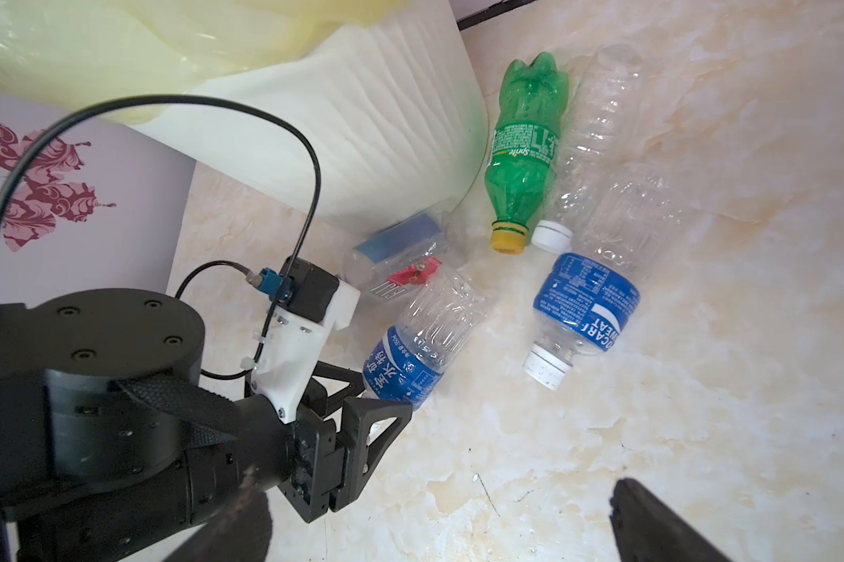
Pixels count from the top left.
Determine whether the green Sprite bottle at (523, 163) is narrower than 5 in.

yes

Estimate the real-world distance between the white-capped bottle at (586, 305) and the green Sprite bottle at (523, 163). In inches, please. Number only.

5

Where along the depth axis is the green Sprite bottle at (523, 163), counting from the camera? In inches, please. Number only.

12

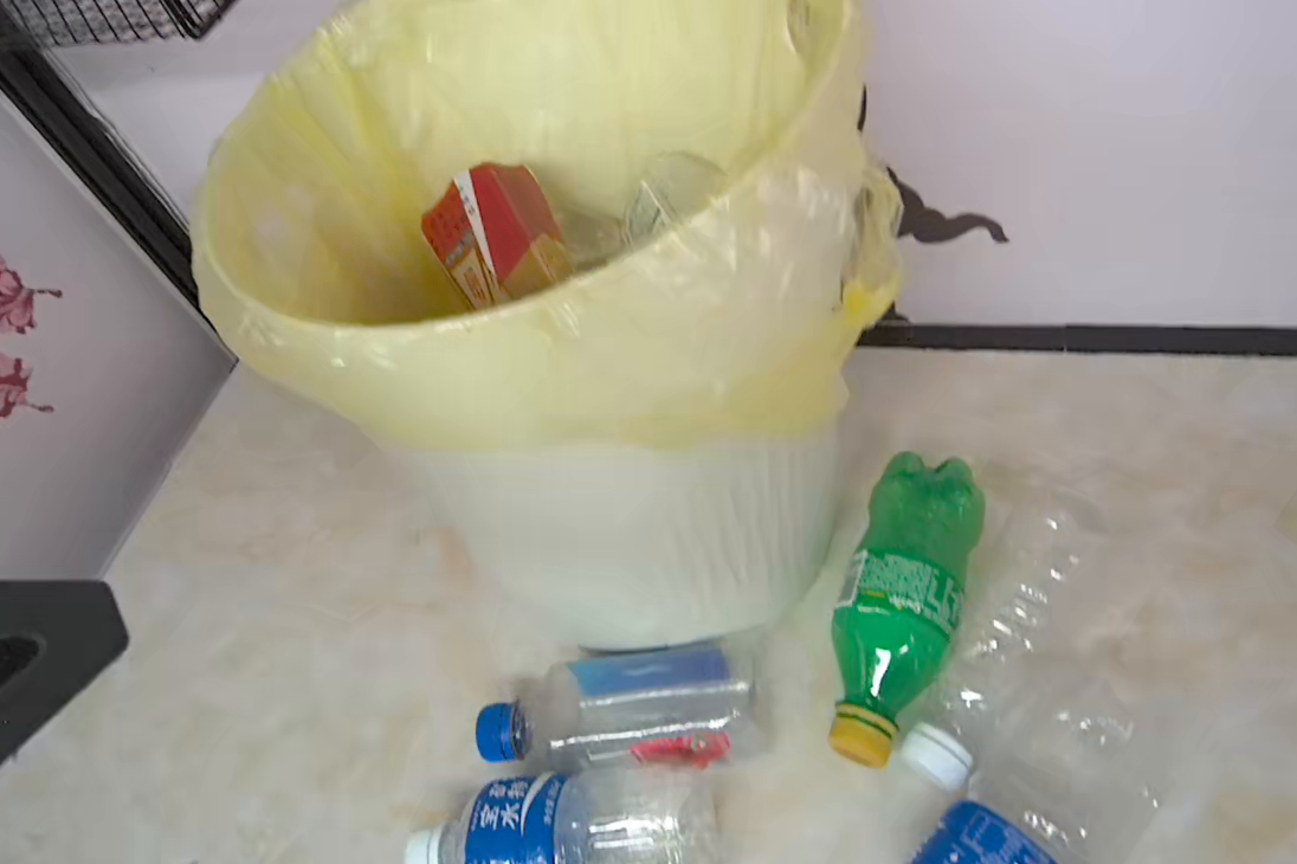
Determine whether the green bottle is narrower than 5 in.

yes

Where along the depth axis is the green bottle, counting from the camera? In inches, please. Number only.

16

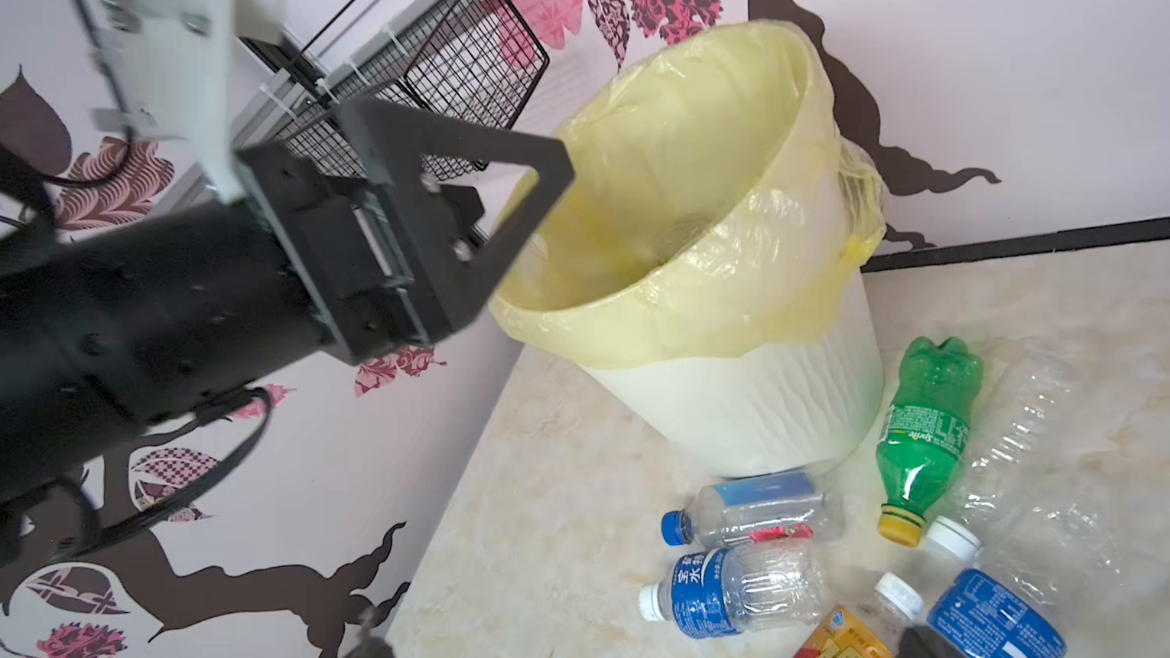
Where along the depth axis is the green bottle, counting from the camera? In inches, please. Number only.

16

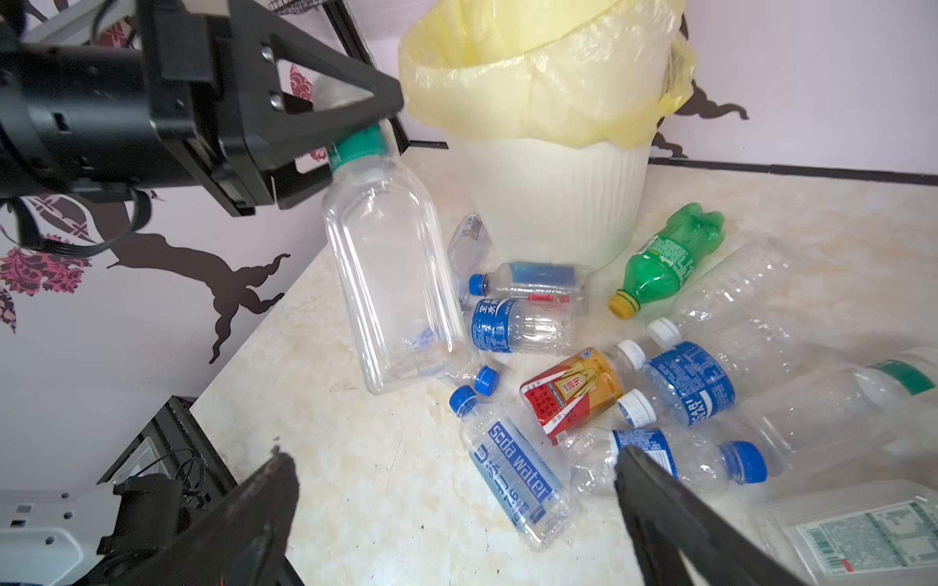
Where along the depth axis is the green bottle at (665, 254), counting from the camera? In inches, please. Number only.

15

